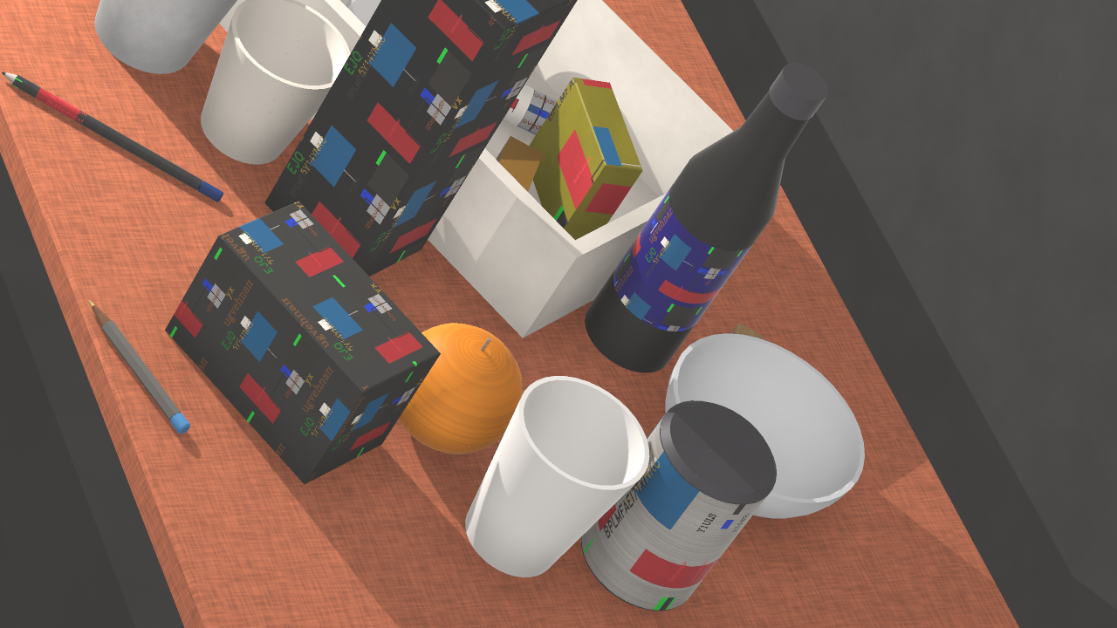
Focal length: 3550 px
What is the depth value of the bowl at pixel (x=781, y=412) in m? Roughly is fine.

2.2 m

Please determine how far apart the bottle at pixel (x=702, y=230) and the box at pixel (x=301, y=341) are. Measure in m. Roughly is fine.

0.3 m

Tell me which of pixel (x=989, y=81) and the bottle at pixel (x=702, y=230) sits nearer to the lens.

The bottle at pixel (x=702, y=230)

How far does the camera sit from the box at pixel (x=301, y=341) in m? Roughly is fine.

2.0 m

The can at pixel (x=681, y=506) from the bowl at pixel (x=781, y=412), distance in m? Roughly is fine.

0.2 m

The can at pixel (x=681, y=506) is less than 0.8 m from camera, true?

No

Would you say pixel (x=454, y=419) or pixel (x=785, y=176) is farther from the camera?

Pixel (x=785, y=176)

